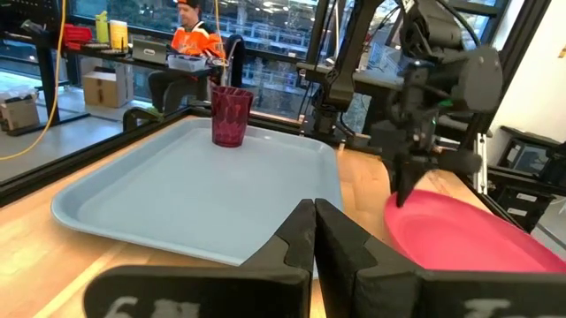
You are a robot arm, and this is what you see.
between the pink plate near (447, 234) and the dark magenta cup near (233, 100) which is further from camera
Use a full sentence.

For the pink plate near (447, 234) versus the dark magenta cup near (233, 100), the deeper object is the dark magenta cup.

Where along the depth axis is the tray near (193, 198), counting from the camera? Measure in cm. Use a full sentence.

From the viewpoint of this photo, the tray near (193, 198) is 42.7 centimetres away.

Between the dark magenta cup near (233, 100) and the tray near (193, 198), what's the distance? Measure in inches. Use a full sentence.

The straight-line distance between the dark magenta cup near (233, 100) and the tray near (193, 198) is 9.6 inches.

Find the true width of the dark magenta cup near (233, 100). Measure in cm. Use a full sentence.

The dark magenta cup near (233, 100) is approximately 7.7 centimetres in width.

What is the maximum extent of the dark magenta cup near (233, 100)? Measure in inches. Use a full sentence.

The physical length of the dark magenta cup near (233, 100) comes to roughly 5.1 inches.

